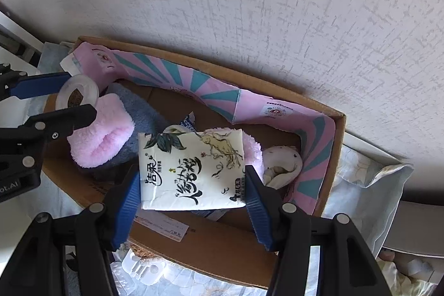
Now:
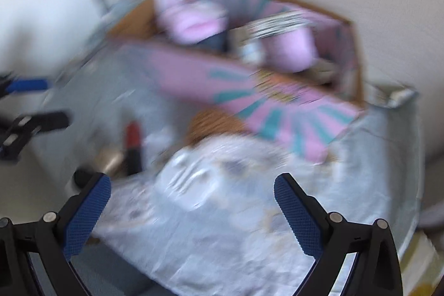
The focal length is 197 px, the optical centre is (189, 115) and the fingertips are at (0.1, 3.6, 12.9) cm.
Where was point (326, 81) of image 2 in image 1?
[281, 183]
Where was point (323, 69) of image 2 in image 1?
[282, 168]
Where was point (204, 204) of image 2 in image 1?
[159, 282]
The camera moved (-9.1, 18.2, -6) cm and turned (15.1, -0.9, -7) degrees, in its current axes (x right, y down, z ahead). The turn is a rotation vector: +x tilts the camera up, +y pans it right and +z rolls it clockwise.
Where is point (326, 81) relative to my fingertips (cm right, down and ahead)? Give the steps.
Match in image 1: (281, 183)
Lens distortion: too large to triangulate
Depth by eye ≈ 21.0 cm
Right of the camera ≈ 18.1 cm
Down from the camera ≈ -4.5 cm
From the fingertips = (right, down, depth) - fingertips = (18.1, -4.5, 21.0) - (0.1, 3.6, 12.9) = (18.0, -8.1, 8.1) cm
Would the fingertips close on that exact spot? no
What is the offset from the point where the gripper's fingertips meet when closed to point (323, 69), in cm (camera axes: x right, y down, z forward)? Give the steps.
Match in image 1: (282, 168)
Lens distortion: too large to triangulate
Depth by eye ≈ 21.3 cm
Right of the camera ≈ 17.9 cm
Down from the camera ≈ -6.2 cm
From the fingertips = (right, down, depth) - fingertips = (17.9, -6.2, 21.3) - (0.1, 3.6, 12.9) = (17.8, -9.8, 8.4) cm
Would the fingertips close on that exact spot? no
